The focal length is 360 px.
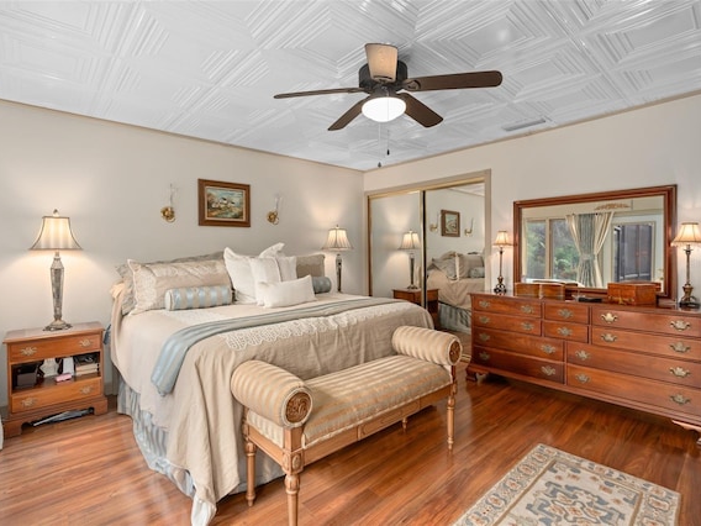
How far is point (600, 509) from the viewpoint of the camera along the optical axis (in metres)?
1.87

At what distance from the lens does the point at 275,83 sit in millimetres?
2618

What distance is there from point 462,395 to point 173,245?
318 centimetres

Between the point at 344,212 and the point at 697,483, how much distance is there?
4299mm

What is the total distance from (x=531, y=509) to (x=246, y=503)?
1463 mm

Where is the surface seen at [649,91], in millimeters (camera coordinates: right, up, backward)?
(2301, 1319, -2881)

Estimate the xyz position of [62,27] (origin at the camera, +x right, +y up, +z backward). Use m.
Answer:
(-1.58, 1.29, -1.93)

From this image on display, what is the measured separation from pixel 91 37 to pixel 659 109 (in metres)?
4.14

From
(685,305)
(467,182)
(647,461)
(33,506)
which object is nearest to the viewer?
(33,506)

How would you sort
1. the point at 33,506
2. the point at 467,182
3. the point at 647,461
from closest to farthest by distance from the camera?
the point at 33,506 → the point at 647,461 → the point at 467,182

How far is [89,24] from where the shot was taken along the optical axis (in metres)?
1.91

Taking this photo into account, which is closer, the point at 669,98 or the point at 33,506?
the point at 33,506

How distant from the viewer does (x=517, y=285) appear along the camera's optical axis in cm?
360

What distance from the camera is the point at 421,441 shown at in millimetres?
2527

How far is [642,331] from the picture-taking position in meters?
2.74

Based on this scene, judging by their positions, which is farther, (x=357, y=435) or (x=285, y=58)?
(x=285, y=58)

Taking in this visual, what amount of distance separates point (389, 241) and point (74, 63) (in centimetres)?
396

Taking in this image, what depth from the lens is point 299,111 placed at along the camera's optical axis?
3.15m

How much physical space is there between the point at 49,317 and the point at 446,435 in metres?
3.35

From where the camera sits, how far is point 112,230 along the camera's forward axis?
3295 mm

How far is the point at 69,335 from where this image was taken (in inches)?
106

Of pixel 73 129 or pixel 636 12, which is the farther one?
pixel 73 129

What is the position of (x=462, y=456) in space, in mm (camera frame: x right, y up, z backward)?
(708, -1234, -2344)
